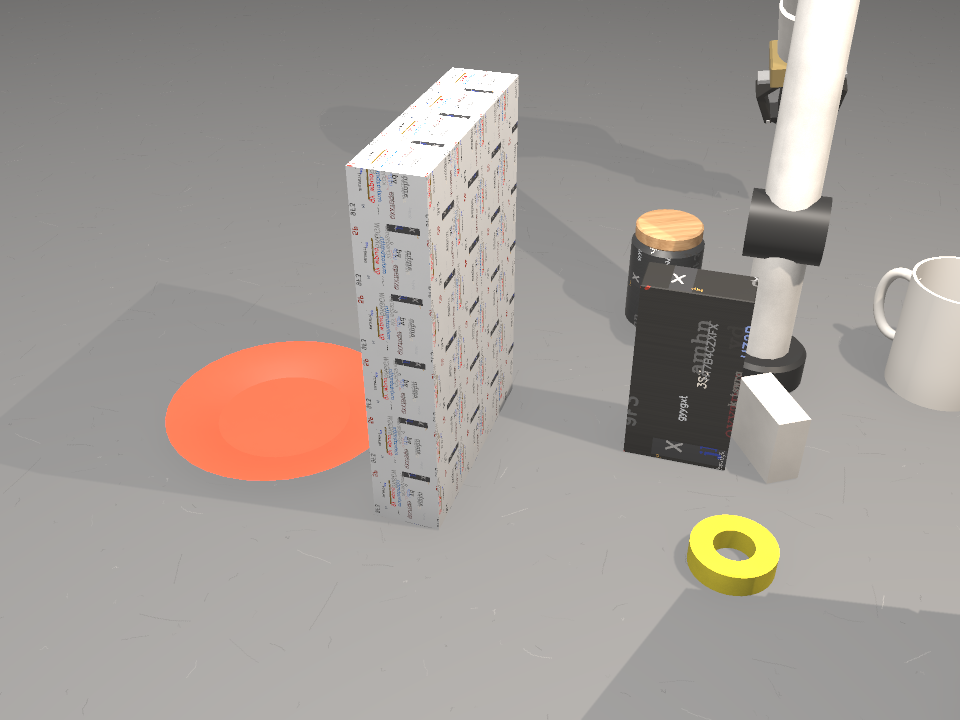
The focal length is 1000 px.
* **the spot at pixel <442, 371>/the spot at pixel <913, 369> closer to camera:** spot at pixel <442, 371>
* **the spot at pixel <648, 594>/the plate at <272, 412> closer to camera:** spot at pixel <648, 594>
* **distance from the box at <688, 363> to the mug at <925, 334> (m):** 0.250
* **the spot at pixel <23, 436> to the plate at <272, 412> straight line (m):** 0.221
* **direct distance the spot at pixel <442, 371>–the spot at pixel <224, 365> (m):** 0.319
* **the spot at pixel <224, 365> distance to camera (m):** 0.958
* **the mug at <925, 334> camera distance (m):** 0.894
